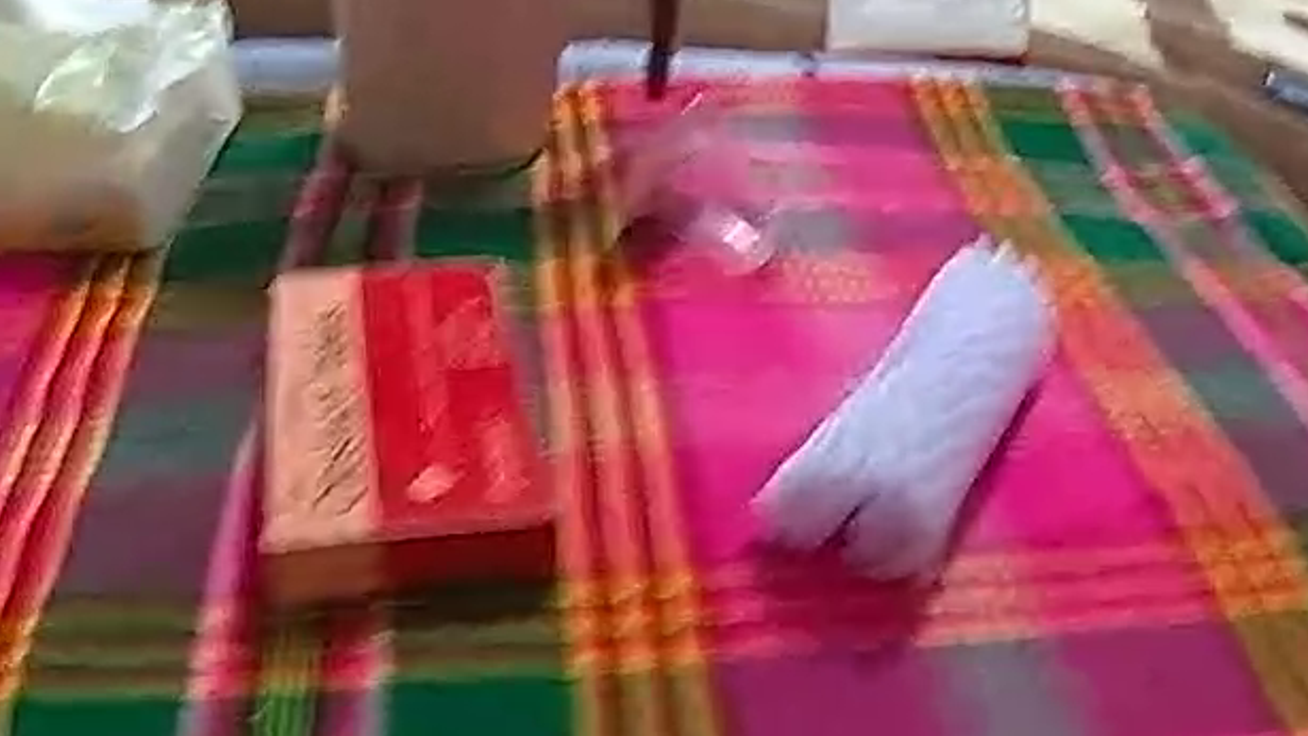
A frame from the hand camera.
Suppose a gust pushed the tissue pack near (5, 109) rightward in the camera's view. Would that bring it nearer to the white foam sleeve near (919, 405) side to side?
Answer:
yes
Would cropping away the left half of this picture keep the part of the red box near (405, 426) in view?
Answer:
no
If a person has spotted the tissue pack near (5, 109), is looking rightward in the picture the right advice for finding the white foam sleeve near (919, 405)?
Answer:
yes
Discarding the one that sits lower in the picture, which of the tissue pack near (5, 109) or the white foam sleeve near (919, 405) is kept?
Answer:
the tissue pack
